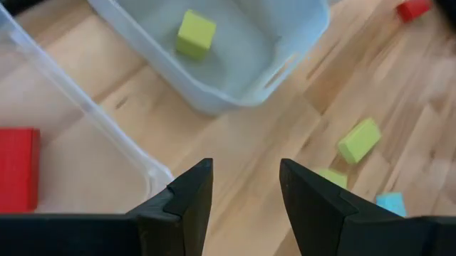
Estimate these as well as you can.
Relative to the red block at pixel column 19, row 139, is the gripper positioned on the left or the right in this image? right
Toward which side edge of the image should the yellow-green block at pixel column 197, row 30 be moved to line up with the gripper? right
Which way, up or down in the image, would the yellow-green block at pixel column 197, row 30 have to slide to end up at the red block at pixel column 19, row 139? down
